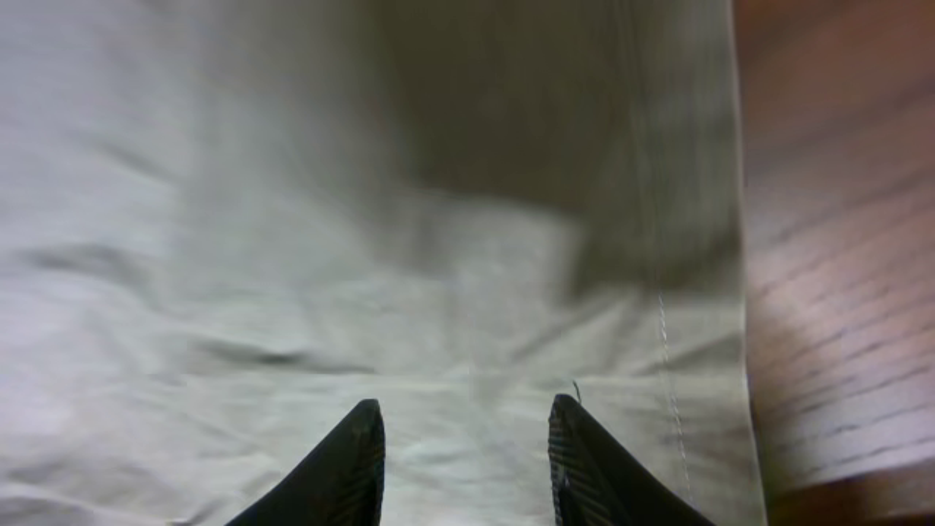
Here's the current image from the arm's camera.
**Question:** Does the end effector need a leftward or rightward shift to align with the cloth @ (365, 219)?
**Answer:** Looks like left.

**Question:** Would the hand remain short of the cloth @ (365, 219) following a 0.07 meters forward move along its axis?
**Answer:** No.

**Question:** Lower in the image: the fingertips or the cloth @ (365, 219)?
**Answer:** The fingertips are lower in the image.

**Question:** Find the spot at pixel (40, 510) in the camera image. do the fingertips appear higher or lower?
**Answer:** In the camera image, the fingertips appear higher than the spot at pixel (40, 510).

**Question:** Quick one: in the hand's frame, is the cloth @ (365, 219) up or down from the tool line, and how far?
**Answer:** It's 0.034 meters up.

